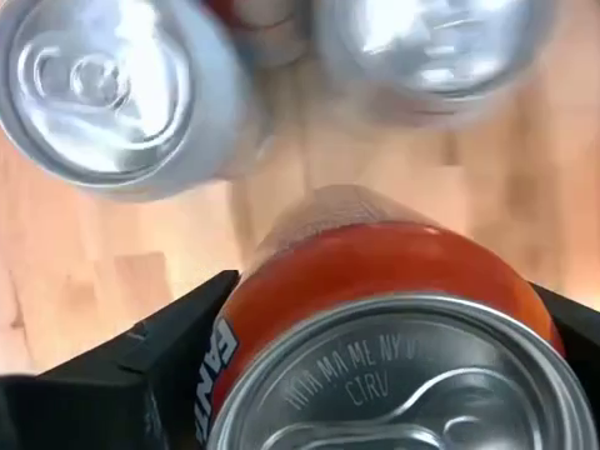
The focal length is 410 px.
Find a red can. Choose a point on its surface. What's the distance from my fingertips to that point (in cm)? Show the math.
Where the fingertips would meet: pixel (370, 292), depth ≈ 10.9 cm
Red can: pixel (381, 323), depth ≈ 6.0 cm
Ahead = object depth - fingertip depth = 6.0 - 10.9 = -4.9 cm
Right of the fingertips ≈ -0.3 cm
Down from the fingertips ≈ -0.4 cm
Total distance = sqrt(ahead^2 + right^2 + down^2) = sqrt((-4.9)^2 + (-0.3)^2 + (-0.4)^2) = 4.9 cm
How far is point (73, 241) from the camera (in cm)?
23.1
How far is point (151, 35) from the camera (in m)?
0.102
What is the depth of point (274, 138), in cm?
22.5
